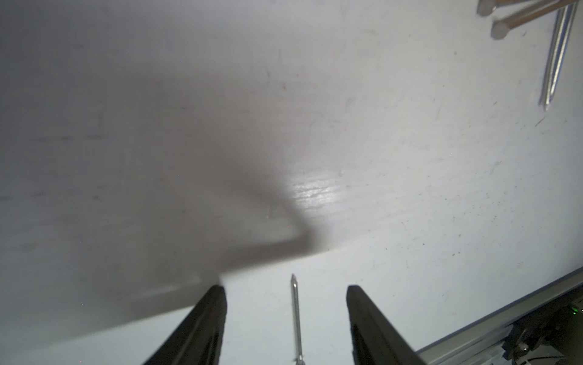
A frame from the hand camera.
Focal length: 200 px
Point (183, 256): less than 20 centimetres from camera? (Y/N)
Y.

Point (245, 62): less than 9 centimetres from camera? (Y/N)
Y.

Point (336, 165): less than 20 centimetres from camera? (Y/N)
Y.

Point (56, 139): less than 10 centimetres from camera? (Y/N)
Y.

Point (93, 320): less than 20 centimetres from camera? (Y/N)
Y.

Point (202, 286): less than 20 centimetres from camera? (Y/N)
Y.

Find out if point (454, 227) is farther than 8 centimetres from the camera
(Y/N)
Y.

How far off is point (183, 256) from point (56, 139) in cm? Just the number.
5.5

